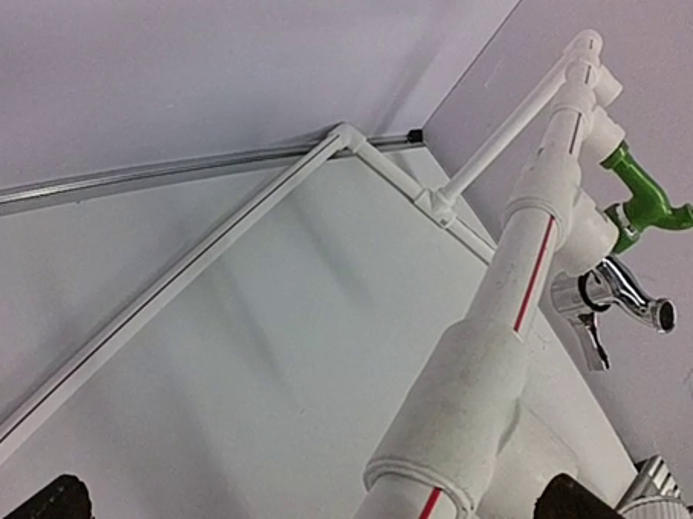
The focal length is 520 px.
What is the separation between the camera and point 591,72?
0.425m

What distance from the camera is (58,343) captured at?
1.517 ft

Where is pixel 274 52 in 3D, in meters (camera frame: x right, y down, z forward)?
(-0.087, -0.254, 0.604)

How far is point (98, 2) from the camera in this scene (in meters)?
0.407

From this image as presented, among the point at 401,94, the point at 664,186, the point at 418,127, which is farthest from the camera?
the point at 418,127

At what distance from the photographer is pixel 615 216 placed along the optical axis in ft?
1.273

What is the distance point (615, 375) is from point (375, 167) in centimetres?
54.0

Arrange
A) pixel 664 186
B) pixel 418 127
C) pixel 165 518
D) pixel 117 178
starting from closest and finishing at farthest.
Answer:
pixel 165 518
pixel 117 178
pixel 664 186
pixel 418 127

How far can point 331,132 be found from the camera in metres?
0.811

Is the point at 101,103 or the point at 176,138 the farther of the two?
the point at 176,138

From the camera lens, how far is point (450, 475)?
12.9cm

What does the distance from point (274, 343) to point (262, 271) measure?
3.73 inches

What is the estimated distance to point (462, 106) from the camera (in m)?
0.921

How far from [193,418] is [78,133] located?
0.343 meters

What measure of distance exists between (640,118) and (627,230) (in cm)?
40.7

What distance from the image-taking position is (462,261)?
2.681 ft

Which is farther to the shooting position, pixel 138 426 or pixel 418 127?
pixel 418 127

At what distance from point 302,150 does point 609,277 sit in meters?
0.601

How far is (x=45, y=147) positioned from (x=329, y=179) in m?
0.410

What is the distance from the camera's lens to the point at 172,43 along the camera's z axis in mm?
504

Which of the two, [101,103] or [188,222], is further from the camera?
[188,222]

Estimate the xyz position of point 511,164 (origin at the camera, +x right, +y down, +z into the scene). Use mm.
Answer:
(289, -164, 871)

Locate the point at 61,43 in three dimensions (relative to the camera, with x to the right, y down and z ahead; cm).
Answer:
(-27.3, -20.8, 42.1)
